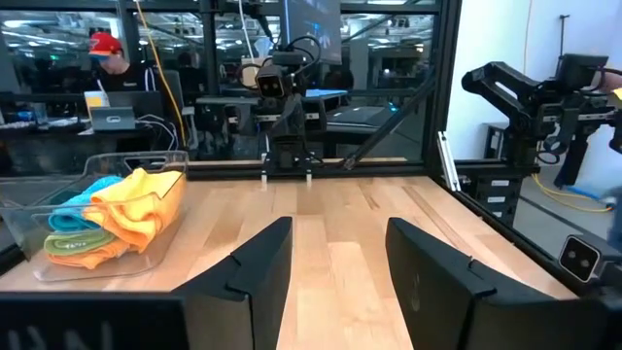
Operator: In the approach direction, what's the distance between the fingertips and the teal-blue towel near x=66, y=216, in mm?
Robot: Still 243 millimeters.
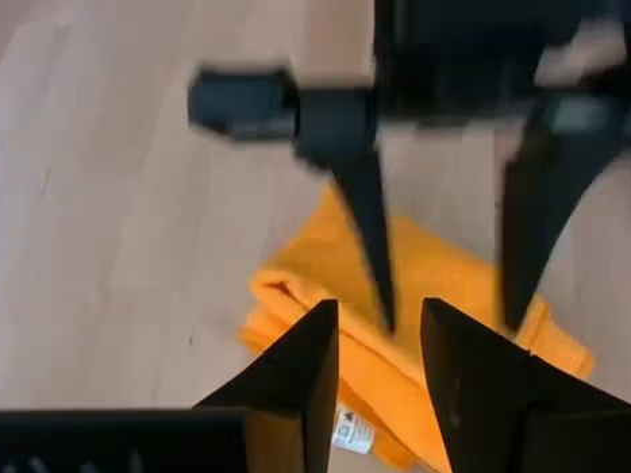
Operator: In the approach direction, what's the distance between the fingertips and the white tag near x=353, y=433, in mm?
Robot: Still 89 millimeters.
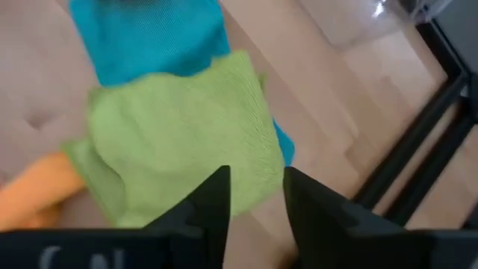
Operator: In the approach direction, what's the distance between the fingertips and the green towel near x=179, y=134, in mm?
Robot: Still 99 millimeters.
